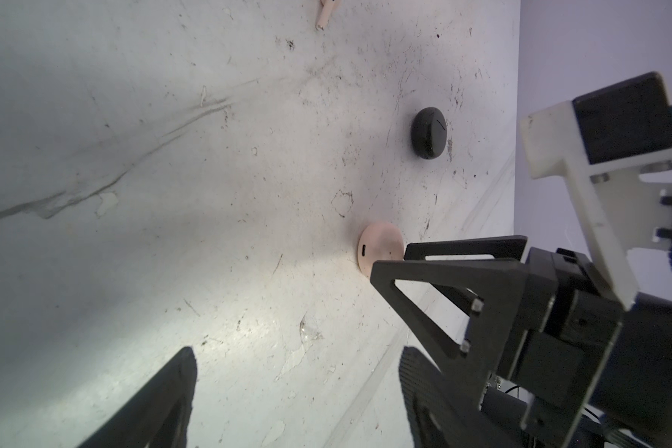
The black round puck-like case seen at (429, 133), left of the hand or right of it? Should be right.
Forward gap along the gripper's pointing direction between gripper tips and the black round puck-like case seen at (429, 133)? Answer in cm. The black round puck-like case seen at (429, 133) is 20 centimetres ahead.
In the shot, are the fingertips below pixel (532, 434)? No.
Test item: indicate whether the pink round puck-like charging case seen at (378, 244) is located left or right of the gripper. Should be right.
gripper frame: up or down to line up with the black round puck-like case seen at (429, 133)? In the gripper's own frame, pointing straight at the black round puck-like case seen at (429, 133) requires the gripper to move up.
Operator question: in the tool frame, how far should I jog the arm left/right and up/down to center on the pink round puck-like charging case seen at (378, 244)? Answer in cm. The in-plane displacement from the gripper axis to the pink round puck-like charging case seen at (378, 244) amounts to 7 centimetres to the right and 4 centimetres down.
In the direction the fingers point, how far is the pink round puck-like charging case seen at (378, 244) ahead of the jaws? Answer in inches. 5 inches or so.
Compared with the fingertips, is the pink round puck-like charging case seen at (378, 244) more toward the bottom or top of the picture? The pink round puck-like charging case seen at (378, 244) is nearer the top of the picture than the fingertips.
